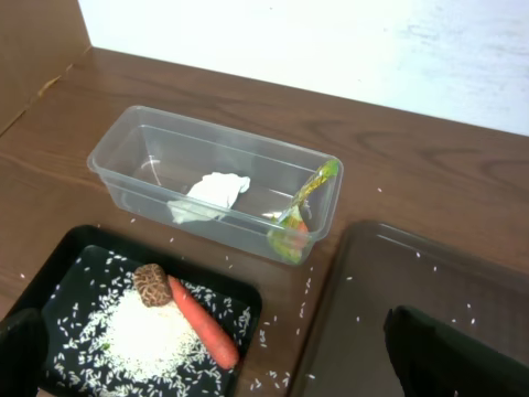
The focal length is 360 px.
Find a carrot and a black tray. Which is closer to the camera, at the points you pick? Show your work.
Carrot: at (219, 345), depth: about 39.4 cm
Black tray: at (60, 288), depth: about 45.9 cm
Comparison: 39.4 < 45.9
Answer: carrot
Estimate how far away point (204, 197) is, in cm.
52.6
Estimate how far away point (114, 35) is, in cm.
76.2
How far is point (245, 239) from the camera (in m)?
0.467
